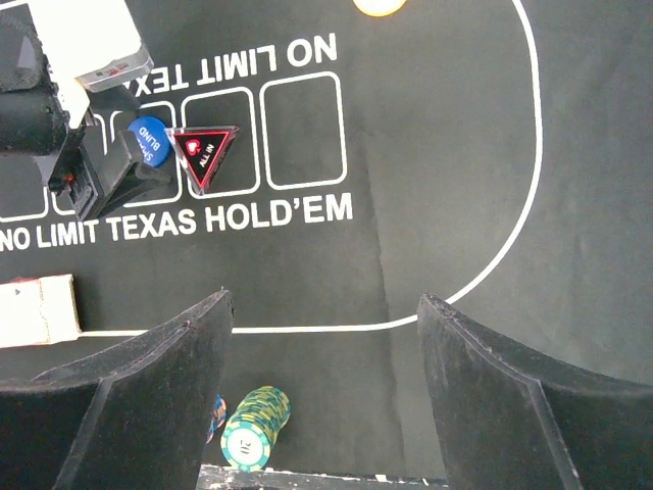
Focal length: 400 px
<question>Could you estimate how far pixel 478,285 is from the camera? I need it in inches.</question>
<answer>Looks like 12.6in.</answer>
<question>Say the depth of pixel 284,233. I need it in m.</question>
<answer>Roughly 0.355m.</answer>
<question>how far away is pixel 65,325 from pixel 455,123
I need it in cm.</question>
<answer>Somewhere around 40.7cm.</answer>
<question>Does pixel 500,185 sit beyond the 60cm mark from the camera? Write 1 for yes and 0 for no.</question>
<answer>0</answer>
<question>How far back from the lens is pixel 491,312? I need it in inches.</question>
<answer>Roughly 12.6in from the viewpoint.</answer>
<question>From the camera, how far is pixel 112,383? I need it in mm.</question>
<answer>Somewhere near 68mm.</answer>
